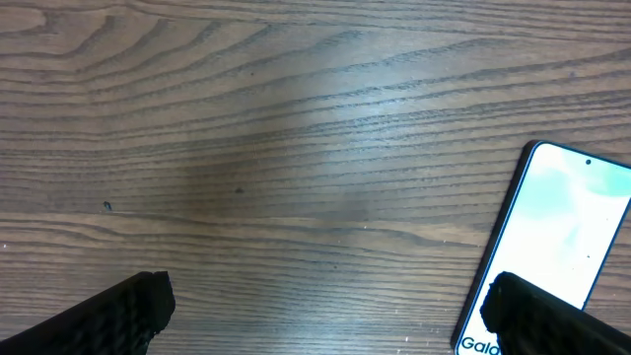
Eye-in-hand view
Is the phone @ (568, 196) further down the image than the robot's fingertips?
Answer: No.
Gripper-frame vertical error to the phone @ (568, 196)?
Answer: Down 28 mm.
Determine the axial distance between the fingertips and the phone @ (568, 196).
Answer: About 107 mm.
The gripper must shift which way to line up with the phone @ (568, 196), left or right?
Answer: Right.
